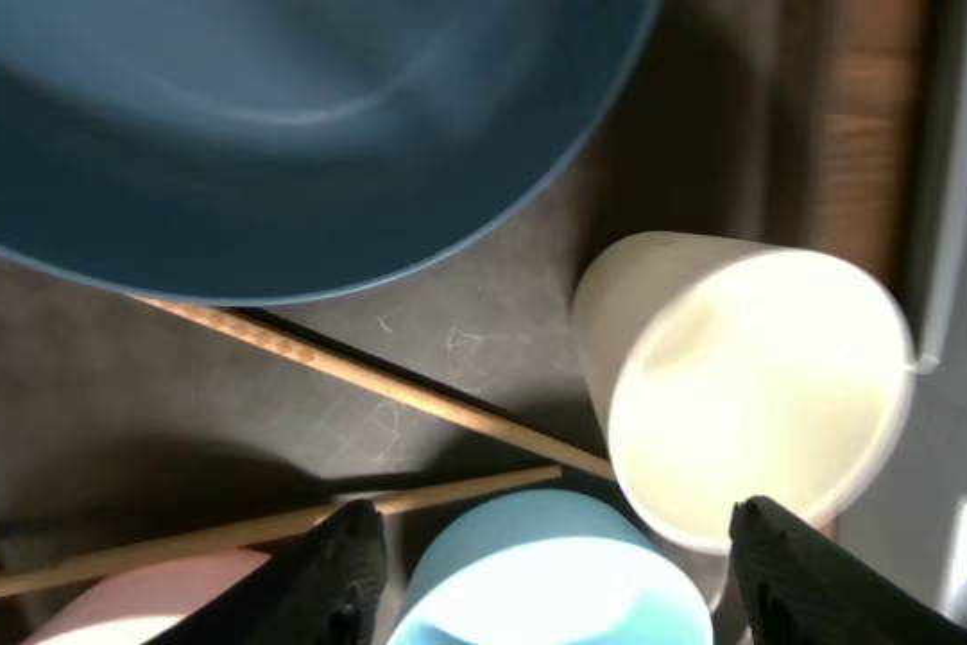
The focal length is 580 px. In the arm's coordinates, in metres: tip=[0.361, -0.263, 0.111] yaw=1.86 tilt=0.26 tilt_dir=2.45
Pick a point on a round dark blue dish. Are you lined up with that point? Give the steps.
Round dark blue dish: at (249, 151)
Going straight down, the gripper lands at: (478, 320)
Gap right in the image ~ -0.066 m
Gap up in the image ~ 0.056 m
Image right, in the arm's axes = (cos(yaw), sin(yaw)) = (cos(1.86), sin(1.86)) = (-0.285, 0.958)
Image up, in the arm's axes = (-sin(yaw), cos(yaw)) = (-0.958, -0.285)
Move = gap right * image right + gap up * image up = -0.066 * (-0.285, 0.958) + 0.056 * (-0.958, -0.285) = (-0.035, -0.079) m
Goal = tip + move = (0.361, -0.263) + (-0.035, -0.079) = (0.326, -0.342) m
Length of the move = sqrt((-0.035)**2 + (-0.079)**2) = 0.086 m
Lined up (within 0.02 m)? 0.086 >= 0.02, so no
